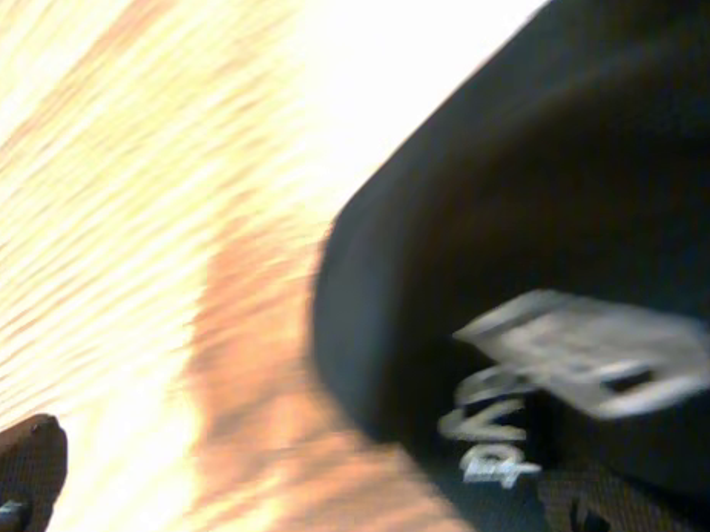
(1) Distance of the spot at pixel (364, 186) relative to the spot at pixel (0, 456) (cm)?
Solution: 8.7 cm
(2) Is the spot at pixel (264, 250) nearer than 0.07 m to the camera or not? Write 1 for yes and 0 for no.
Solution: 0
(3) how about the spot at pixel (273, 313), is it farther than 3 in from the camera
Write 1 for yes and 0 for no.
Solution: 1
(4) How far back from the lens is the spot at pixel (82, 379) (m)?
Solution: 0.167 m
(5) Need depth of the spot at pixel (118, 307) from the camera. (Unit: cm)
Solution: 15.4 cm
